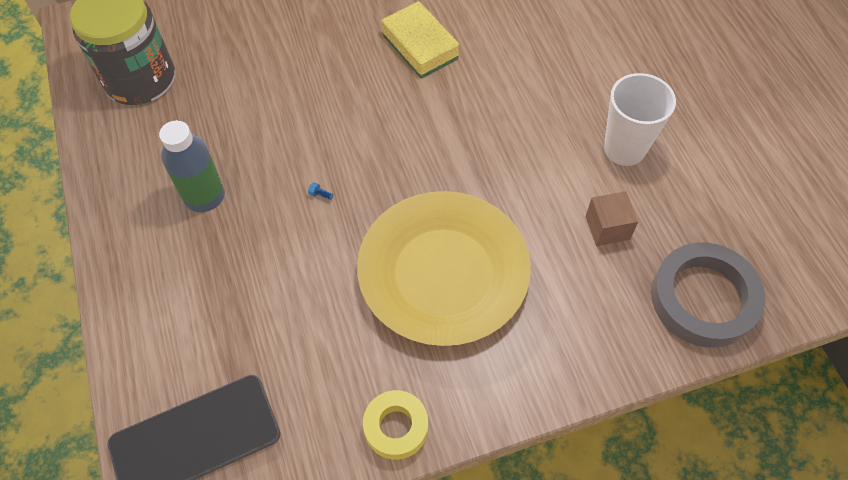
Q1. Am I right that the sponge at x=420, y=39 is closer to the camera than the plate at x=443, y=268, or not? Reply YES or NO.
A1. NO

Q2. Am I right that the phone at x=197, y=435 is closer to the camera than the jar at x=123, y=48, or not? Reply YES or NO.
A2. YES

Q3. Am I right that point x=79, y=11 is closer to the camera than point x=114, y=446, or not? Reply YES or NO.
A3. NO

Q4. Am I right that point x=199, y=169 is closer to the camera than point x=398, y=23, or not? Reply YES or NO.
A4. YES

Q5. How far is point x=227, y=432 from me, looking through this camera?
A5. approximately 29.7 in

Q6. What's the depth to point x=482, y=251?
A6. approximately 33.6 in

